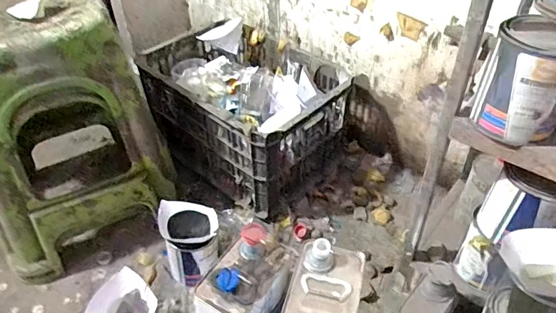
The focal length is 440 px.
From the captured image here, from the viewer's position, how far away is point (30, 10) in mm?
834

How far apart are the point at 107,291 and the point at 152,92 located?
0.59 meters

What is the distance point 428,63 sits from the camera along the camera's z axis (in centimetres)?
104.0

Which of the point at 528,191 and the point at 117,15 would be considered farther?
the point at 117,15

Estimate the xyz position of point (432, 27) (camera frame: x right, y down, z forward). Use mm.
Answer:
(341, -285, 979)

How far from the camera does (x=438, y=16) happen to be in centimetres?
96.1

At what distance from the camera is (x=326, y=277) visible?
2.280 feet

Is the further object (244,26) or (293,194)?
(244,26)

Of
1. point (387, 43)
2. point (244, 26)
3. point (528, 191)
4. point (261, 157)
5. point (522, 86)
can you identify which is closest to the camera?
point (522, 86)

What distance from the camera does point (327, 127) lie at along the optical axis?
3.669 ft

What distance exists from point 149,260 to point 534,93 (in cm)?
86.8

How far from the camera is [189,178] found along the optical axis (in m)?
1.23

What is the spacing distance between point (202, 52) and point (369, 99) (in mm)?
525

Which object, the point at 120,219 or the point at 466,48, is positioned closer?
the point at 466,48

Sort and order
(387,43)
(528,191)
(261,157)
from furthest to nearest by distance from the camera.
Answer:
(387,43) → (261,157) → (528,191)

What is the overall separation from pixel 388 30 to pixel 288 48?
0.937 feet

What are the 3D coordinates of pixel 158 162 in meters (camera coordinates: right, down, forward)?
(-0.273, 0.013, 1.017)

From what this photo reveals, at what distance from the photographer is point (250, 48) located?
1352mm

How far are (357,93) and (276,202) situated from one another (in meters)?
0.40

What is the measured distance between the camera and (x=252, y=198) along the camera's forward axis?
3.601ft

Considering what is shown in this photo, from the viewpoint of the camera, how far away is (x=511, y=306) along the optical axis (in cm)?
63.3

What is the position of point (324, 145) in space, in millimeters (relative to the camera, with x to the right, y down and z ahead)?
(122, -29, 1157)

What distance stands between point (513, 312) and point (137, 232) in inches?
31.41
